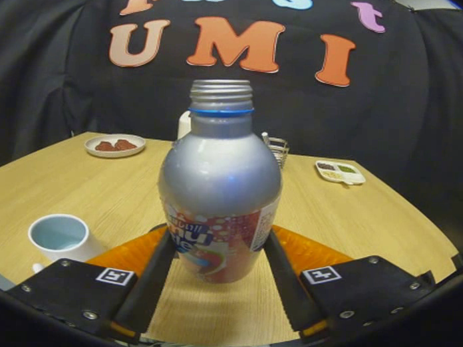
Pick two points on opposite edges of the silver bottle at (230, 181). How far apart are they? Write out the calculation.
Physical size: about 5.6 cm
Edge pixels: (158, 181), (281, 181)
Size in the image = 281 - 158 = 123 px
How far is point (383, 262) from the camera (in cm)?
7.7
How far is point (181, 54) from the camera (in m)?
0.680
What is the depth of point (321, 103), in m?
0.719
